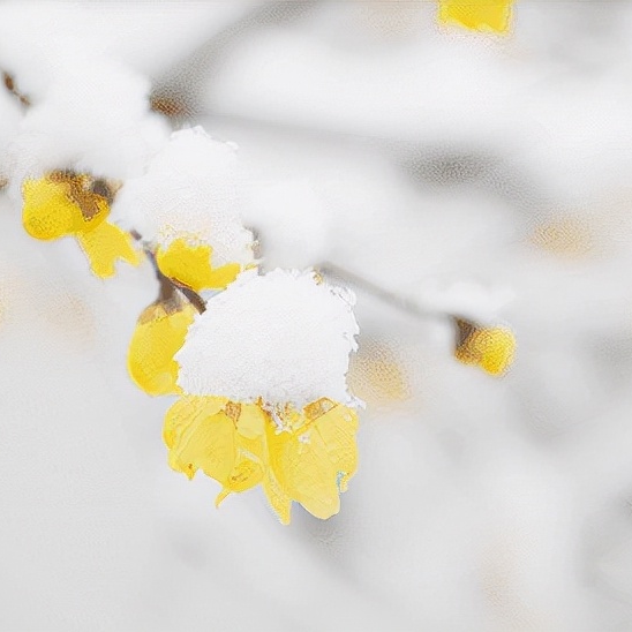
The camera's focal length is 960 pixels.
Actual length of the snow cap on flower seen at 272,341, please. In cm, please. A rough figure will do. The true length of the snow cap on flower seen at 272,341, not its pixel size, is 2cm.
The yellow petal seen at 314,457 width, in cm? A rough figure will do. For the yellow petal seen at 314,457, the width is 1cm.
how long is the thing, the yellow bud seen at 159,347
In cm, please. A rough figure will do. Measured along its longest side, the yellow bud seen at 159,347 is about 1cm.
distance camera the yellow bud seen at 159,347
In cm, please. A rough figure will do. In this image, the depth of the yellow bud seen at 159,347 is roughly 11cm.
